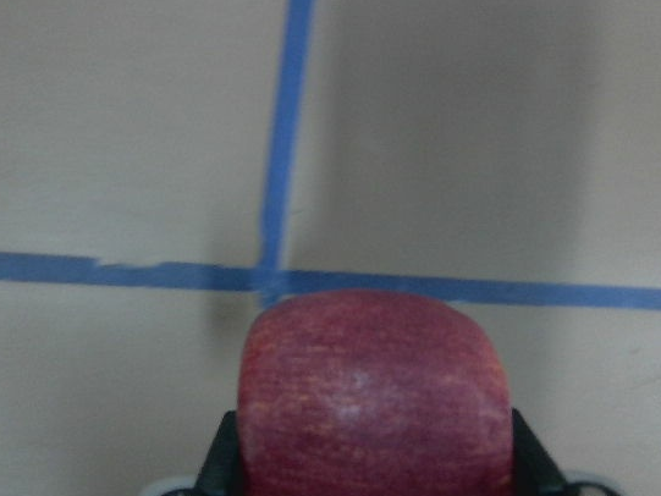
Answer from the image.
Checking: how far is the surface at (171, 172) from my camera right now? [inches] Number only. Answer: 8.4
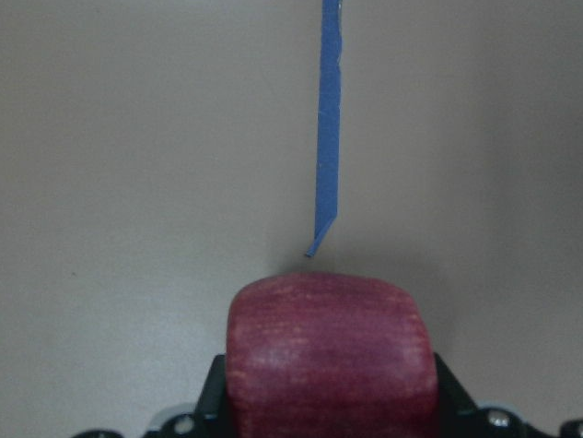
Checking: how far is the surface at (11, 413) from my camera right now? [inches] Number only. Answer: 7.8
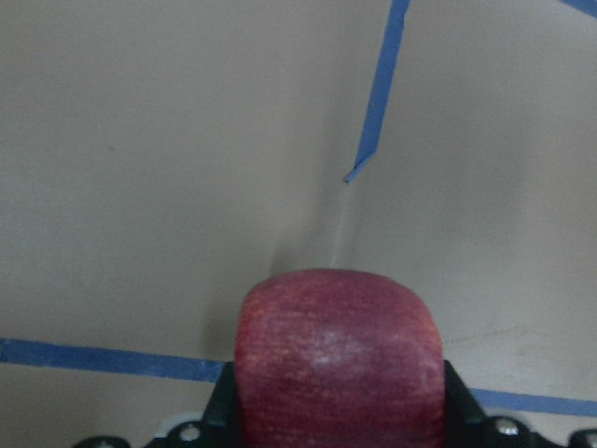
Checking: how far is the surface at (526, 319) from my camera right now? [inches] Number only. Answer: 9.4
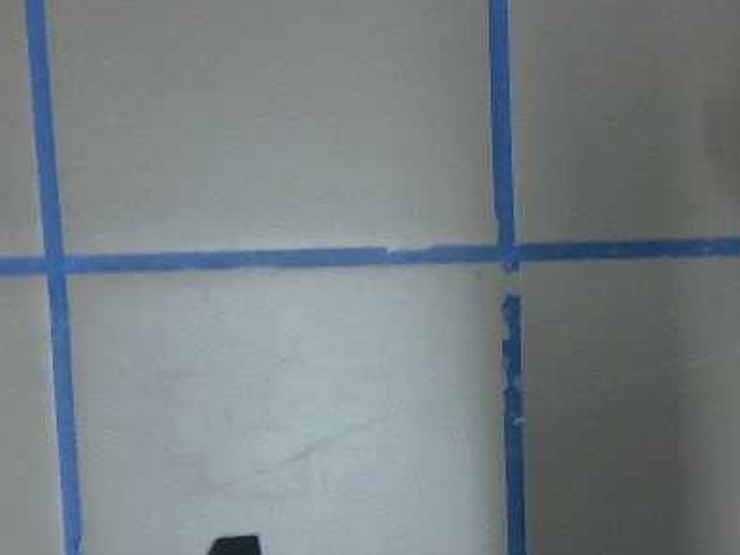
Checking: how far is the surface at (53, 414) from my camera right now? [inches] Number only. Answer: 19.3
